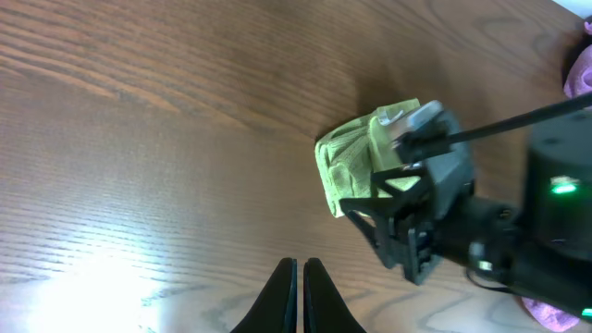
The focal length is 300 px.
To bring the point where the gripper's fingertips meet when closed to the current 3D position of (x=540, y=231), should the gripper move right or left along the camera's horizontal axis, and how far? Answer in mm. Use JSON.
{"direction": "right", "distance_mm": 135}

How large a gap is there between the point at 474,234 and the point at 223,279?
0.26 metres

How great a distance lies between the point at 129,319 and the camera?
0.30 m

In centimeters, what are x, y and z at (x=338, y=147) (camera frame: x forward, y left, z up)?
(36.0, -4.8, 2.3)

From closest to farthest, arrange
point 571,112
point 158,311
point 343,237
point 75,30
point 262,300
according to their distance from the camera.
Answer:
1. point 262,300
2. point 571,112
3. point 75,30
4. point 158,311
5. point 343,237

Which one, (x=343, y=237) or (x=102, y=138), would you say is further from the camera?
(x=343, y=237)

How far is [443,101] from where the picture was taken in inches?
17.71

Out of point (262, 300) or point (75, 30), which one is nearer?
point (262, 300)

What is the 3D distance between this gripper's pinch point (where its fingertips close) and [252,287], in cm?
28.1

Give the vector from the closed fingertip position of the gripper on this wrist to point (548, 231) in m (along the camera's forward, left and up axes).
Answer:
(0.064, -0.135, -0.001)

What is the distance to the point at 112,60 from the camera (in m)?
0.30

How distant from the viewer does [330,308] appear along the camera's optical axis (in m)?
0.06

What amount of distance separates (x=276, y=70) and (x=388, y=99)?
16.2 centimetres

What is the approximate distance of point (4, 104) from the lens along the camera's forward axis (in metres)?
0.27

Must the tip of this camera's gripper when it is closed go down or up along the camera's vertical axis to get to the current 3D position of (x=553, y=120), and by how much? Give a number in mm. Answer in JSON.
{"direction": "up", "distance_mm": 58}

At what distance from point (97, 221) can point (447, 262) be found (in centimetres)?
46.5

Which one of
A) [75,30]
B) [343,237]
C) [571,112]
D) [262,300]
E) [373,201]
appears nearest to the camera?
[262,300]

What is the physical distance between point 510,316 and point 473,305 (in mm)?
94

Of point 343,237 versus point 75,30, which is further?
point 343,237

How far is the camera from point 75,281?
28.8cm

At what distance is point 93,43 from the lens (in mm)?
290

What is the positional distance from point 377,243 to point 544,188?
145mm

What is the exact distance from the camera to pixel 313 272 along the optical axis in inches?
3.17

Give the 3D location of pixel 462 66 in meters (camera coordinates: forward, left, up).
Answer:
(0.462, -0.254, 0.156)

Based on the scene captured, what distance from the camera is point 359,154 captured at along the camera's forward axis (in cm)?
36.3

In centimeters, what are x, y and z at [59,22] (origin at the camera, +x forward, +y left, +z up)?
(28.0, 22.5, 13.6)

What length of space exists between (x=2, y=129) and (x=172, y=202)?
15.8cm
